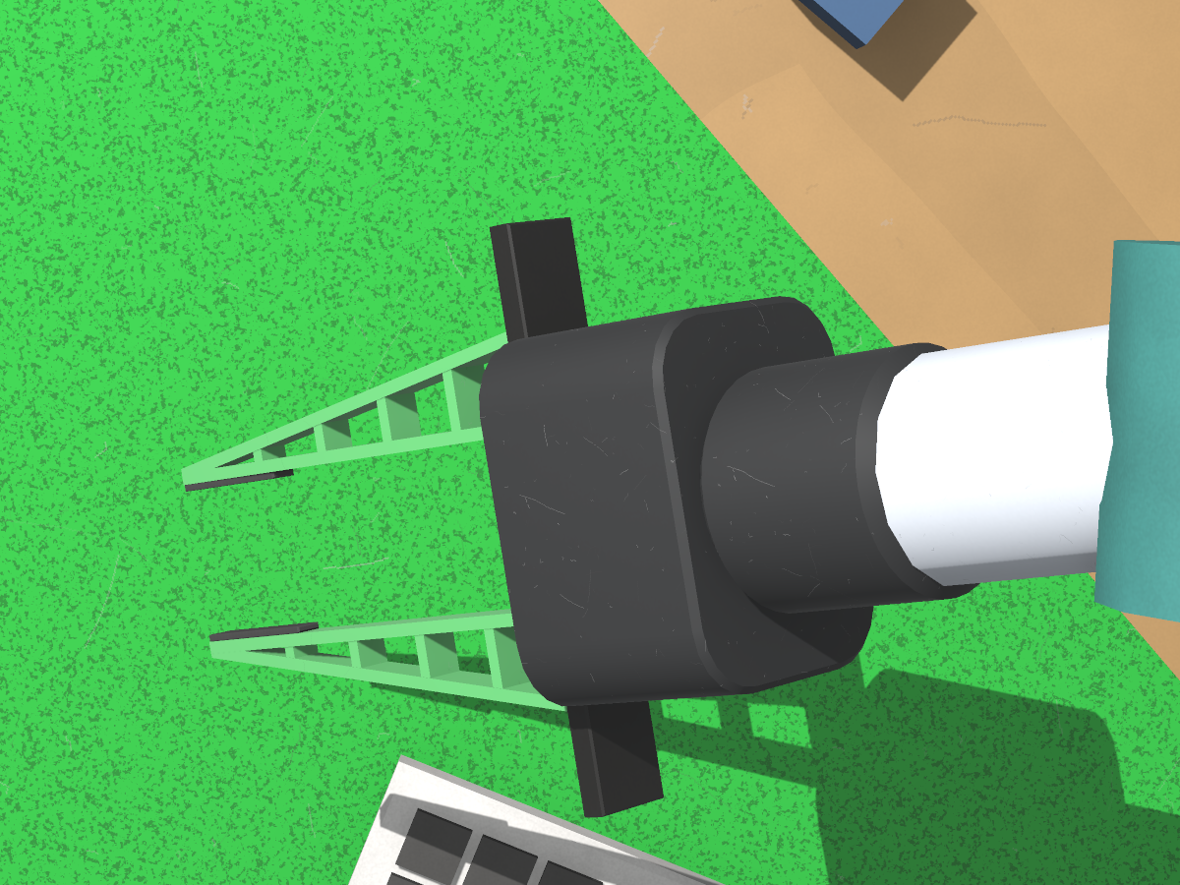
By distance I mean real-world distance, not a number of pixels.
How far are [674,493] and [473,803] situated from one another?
0.262 m

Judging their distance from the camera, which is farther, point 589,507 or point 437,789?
point 437,789

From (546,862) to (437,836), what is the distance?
0.031 m

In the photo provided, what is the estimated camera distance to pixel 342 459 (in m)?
0.699

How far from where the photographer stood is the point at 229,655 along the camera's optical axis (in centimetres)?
73.4

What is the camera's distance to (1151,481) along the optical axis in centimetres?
53.1

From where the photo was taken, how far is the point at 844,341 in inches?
33.42

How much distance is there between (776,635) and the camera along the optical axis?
0.620 meters

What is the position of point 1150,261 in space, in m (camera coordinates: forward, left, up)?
(0.530, -0.095, 0.031)

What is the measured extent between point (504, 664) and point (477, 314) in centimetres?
19.3

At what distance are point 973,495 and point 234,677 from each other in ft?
1.119

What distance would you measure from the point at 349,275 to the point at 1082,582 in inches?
8.52

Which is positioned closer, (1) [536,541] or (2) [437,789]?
(1) [536,541]

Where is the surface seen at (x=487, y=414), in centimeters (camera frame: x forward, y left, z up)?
(63.4, 2.1, 0.6)

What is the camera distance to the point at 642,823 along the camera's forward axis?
0.860m

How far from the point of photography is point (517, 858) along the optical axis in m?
0.844

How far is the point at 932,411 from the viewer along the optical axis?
57.1cm

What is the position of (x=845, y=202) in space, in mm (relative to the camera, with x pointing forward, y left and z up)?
(845, -69, 65)

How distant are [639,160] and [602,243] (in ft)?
0.080

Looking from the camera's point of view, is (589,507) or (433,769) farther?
(433,769)

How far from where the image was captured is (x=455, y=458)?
2.794ft
